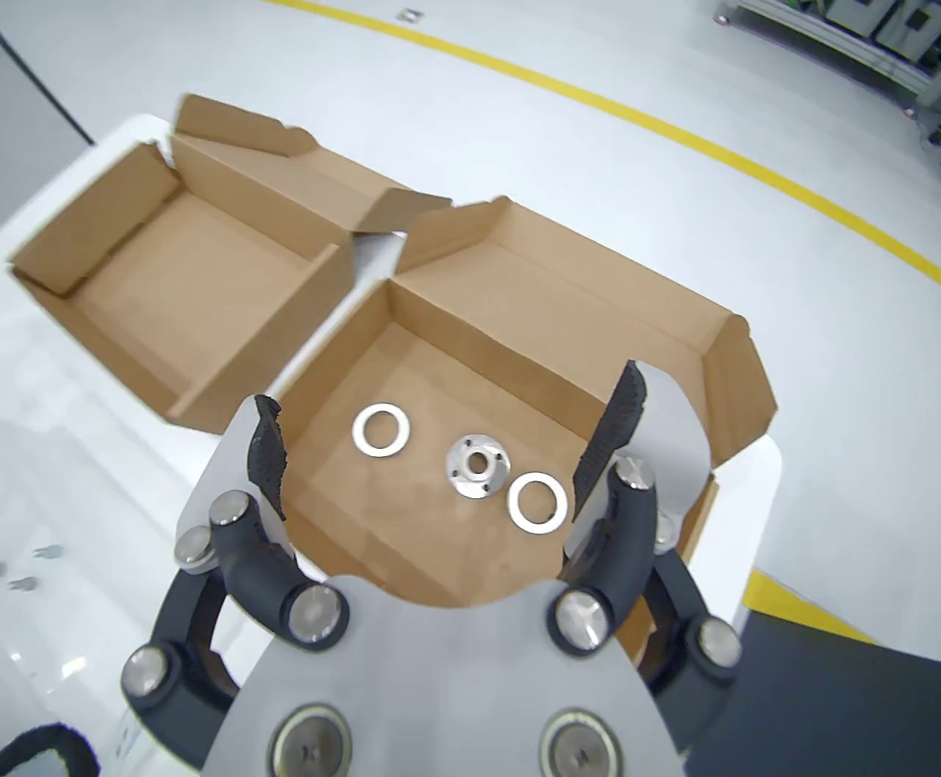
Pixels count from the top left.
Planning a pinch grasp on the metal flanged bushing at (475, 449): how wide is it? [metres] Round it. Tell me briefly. The metal flanged bushing at (475, 449) has a width of 0.06 m.
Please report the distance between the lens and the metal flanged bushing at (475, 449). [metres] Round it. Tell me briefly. Measured from the camera, the metal flanged bushing at (475, 449) is 0.32 m away.
